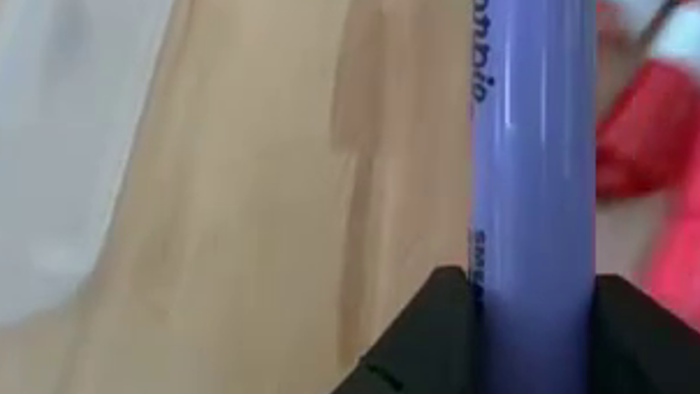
I want to know how far the surface at (392, 100) is from the surface at (105, 263). Measure in inches. Answer: 2.7 inches.
Between the surface at (205, 93) and the surface at (49, 42), how far is it, in inches? Answer: 1.4 inches.
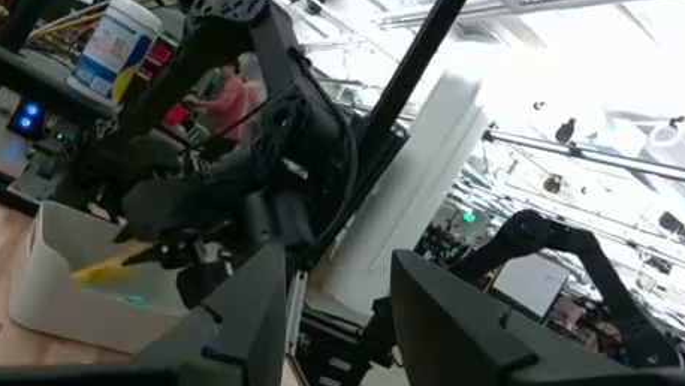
I want to know how far the surface at (506, 41) is from the surface at (534, 68). Measure in inches. Answer: 11.3 inches.
Between the surface at (337, 334) and the surface at (675, 199), how far is it, in inches? Answer: 160.9 inches.
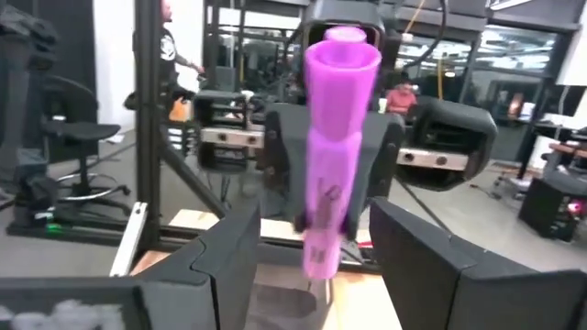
I want to know how far the surface at (64, 214) is from the surface at (323, 168). Measure in inches. Answer: 29.6 inches.
Between the surface at (533, 189) and the surface at (201, 20), how far is it, in inches? Answer: 165.1 inches.
